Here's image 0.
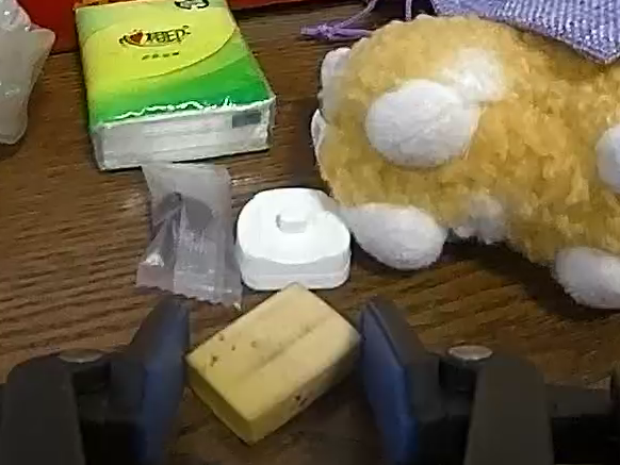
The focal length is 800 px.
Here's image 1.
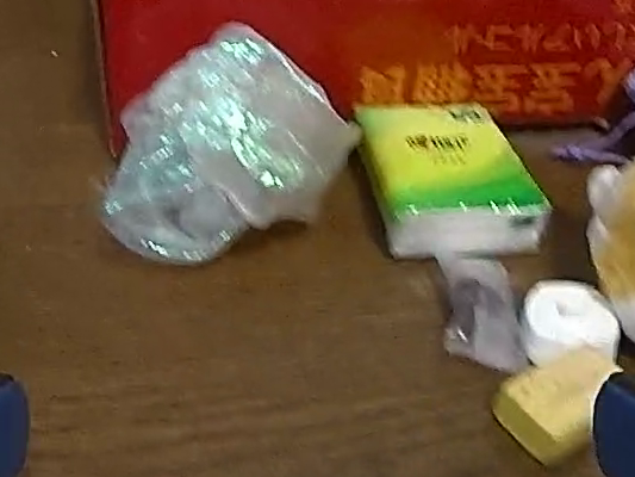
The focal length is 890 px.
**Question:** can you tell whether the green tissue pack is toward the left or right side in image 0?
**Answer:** Left.

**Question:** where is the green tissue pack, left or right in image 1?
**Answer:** Right.

